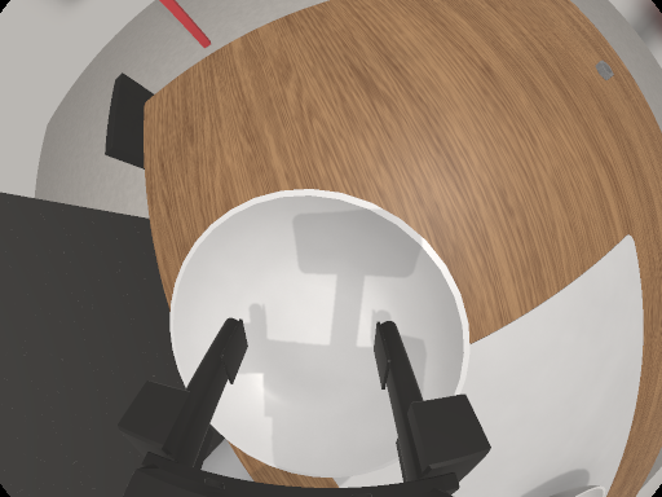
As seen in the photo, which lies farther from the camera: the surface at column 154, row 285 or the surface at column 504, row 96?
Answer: the surface at column 154, row 285
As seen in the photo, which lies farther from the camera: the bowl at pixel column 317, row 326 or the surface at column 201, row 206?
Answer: the surface at column 201, row 206
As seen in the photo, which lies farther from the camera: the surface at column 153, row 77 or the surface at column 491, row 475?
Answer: the surface at column 153, row 77
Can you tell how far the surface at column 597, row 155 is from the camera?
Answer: 11.0cm
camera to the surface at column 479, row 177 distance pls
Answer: 13.1cm
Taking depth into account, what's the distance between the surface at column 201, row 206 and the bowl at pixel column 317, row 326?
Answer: 11.6cm
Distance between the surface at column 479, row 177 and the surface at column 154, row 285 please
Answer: 54.7cm
